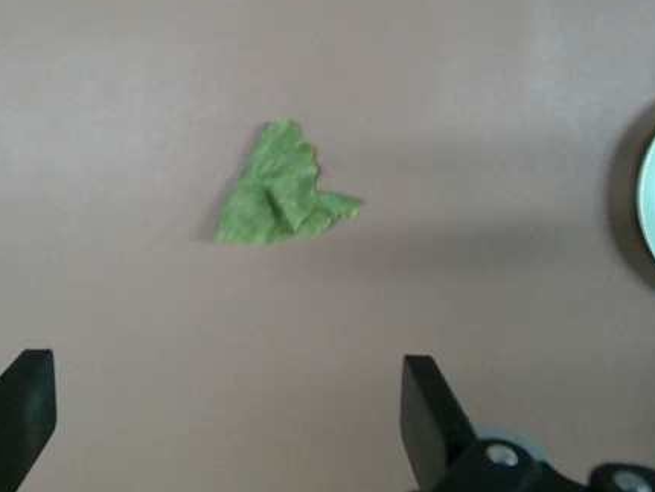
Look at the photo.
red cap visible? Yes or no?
no
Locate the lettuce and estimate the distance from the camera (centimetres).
(281, 188), 49.4 cm
